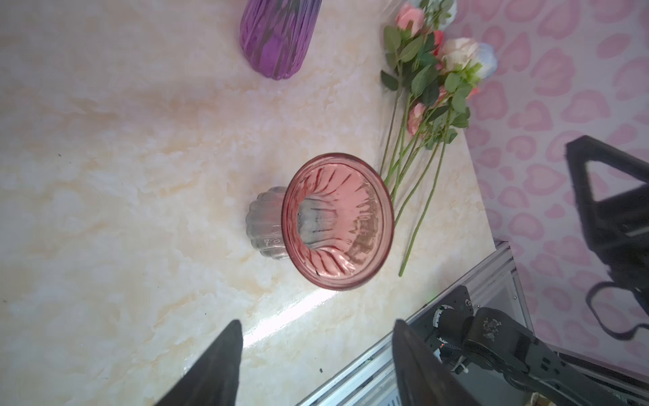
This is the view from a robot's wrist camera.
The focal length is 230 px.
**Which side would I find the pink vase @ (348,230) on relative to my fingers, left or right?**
Right.

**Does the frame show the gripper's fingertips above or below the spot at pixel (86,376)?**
Above.

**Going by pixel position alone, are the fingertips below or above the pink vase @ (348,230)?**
Below.

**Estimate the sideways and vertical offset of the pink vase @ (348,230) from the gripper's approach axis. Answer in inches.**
Right 1.2 inches; down 0.9 inches.

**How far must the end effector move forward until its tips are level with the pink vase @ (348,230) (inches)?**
4.3 inches.

